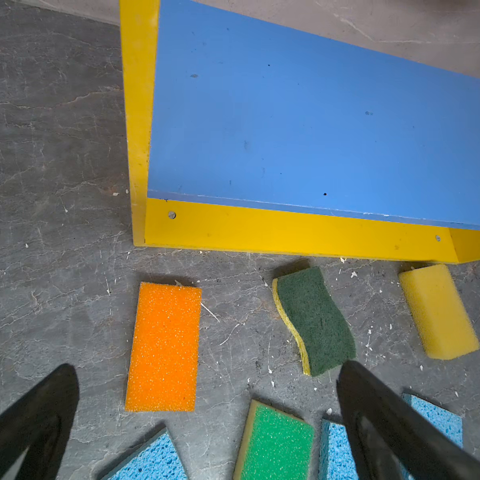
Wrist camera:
Operator: How far away is the orange sponge @ (165, 342) from the hand's fingertips? Answer in a sentence.
Robot: It measures 19.9 cm.
Operator: How far is the small blue sponge @ (336, 459) from the end effector fingertips? Answer in a sentence.
Robot: It measures 29.6 cm.
Operator: I need to know whether the yellow sponge @ (448, 337) is less than 70 cm from the hand's fingertips. Yes or no?
Robot: Yes.
